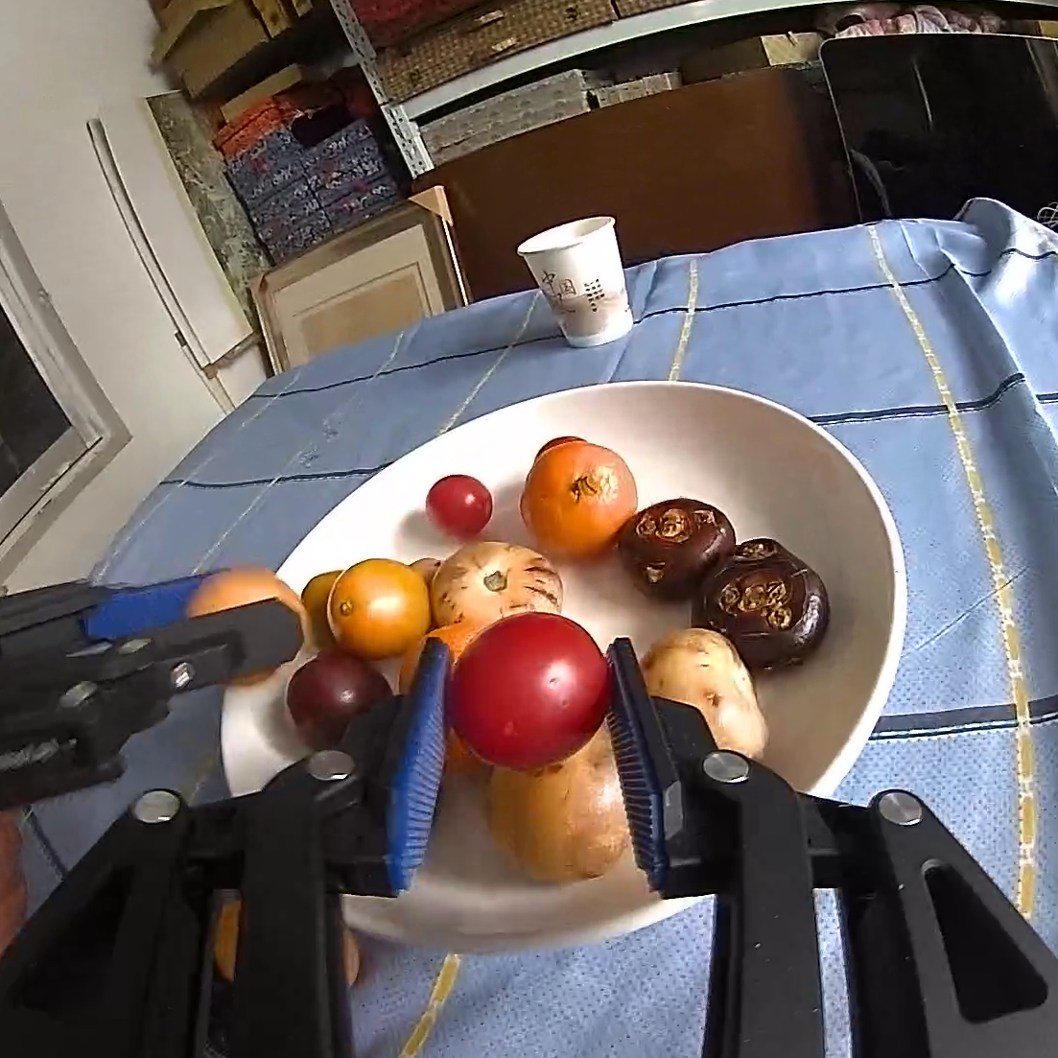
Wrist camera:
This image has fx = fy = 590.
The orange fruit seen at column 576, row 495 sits 0.217m from the camera.
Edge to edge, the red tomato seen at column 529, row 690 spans 0.032m.
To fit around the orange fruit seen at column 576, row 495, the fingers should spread 0.042m.
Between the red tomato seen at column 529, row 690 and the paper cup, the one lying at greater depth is the paper cup.
